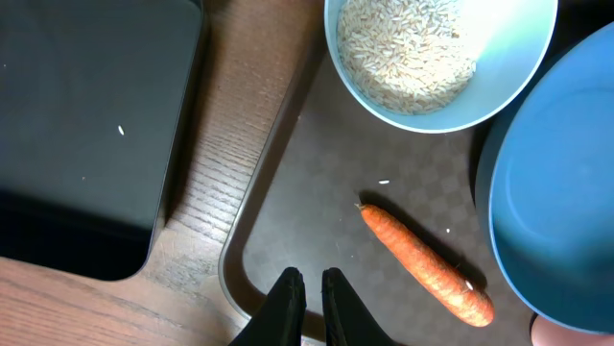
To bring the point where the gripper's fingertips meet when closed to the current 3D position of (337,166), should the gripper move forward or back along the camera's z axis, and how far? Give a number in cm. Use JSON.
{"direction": "forward", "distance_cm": 12.4}

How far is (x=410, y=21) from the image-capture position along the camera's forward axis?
187 mm

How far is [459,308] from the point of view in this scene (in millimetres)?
220

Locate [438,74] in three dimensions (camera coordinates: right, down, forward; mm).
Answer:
(79, -61, 191)

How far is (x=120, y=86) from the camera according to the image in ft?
0.660

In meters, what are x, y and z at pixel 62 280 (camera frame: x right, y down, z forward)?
(-0.187, 0.080, 0.233)

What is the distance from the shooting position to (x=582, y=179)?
8.98 inches

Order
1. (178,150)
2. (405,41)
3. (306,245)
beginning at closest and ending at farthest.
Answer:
(405,41) → (178,150) → (306,245)

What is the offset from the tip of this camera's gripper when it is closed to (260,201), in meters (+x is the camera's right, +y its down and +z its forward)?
(-0.034, -0.014, 0.127)

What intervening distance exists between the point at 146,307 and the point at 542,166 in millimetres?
317

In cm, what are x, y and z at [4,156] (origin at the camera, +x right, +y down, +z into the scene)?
(-20.7, -1.2, 20.9)

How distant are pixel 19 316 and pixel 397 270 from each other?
29.3cm

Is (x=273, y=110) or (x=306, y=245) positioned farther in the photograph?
(x=306, y=245)

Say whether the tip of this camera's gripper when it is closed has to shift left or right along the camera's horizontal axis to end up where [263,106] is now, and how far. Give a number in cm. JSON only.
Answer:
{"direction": "left", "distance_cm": 3.0}

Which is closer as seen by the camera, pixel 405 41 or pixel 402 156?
pixel 405 41

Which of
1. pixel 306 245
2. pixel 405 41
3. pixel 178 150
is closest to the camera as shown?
pixel 405 41

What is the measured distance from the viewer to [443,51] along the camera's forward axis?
0.624ft

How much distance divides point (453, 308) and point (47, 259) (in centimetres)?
27.2

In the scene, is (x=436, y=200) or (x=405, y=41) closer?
(x=405, y=41)

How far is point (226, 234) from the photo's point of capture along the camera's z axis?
0.230 meters

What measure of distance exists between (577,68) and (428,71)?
0.320 ft

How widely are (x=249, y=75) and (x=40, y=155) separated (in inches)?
6.01

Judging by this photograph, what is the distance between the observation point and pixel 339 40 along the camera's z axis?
0.182 m

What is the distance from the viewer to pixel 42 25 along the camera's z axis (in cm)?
19.2

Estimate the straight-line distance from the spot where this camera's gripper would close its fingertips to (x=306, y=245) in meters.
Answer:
0.138

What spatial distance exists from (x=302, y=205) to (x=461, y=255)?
0.425ft

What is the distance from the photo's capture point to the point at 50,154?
8.24 inches
